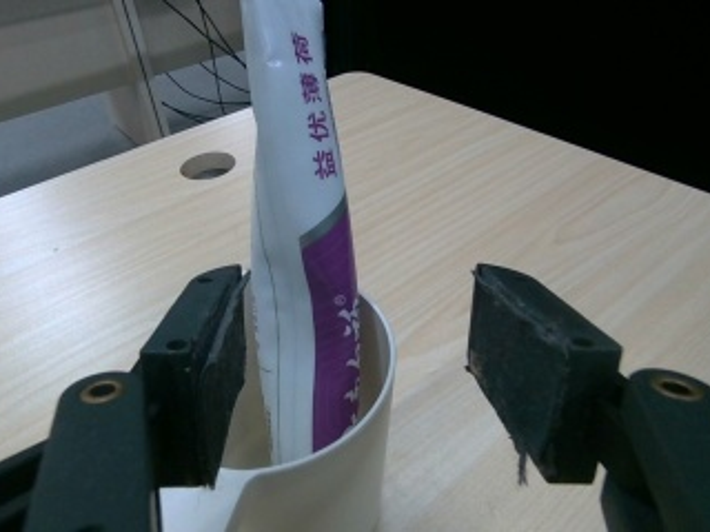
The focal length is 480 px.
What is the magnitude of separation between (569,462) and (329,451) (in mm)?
59

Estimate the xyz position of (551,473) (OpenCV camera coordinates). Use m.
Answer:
(0.031, 0.033, 0.079)

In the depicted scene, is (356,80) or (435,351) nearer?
(435,351)

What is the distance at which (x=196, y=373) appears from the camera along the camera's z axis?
71 millimetres

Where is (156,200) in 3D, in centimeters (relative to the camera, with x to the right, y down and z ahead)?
(-16.3, -5.4, 38.3)

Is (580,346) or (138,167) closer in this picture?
(580,346)

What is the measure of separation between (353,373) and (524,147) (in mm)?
349

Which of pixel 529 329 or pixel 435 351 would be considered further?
pixel 435 351

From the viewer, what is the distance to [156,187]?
399mm

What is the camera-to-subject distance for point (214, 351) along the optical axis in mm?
79

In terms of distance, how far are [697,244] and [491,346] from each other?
310mm

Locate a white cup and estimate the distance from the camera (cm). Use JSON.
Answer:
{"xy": [340, 466], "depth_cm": 12.7}

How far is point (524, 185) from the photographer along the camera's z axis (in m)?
0.39

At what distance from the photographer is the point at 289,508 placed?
130 millimetres

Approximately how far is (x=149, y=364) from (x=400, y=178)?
1.148ft

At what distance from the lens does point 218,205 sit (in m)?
0.38

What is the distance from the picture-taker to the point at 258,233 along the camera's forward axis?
14.7cm

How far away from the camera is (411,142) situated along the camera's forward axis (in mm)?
449
